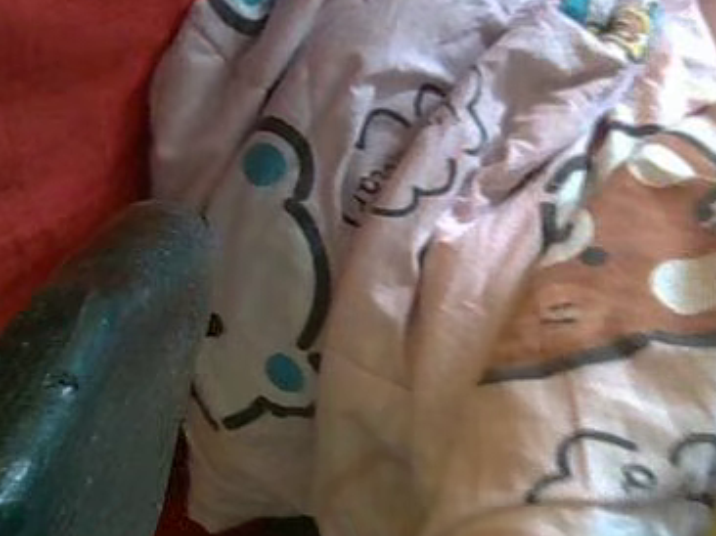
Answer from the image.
**Question:** What depth would a depth sensor at the camera report for the spot at (529, 145) in metres? Round it. Tell me briefly.
**Answer:** Maybe 0.48m.

**Question:** I need to know which of the spot at (108, 407) and the spot at (167, 108) is farther from the camera. Answer in a sentence.
**Answer:** The spot at (167, 108) is further.

**Question:** distance from camera to the spot at (108, 200) in metres? Round it. Tell me briefly.
**Answer:** About 0.50m from the camera.

**Question:** The spot at (306, 229) closer than the spot at (648, 478)? (Y/N)
**Answer:** N.

**Question:** Give me the range from the camera to the spot at (145, 439). Use metres. Round it. Tell me briefly.
**Answer:** About 0.08m.

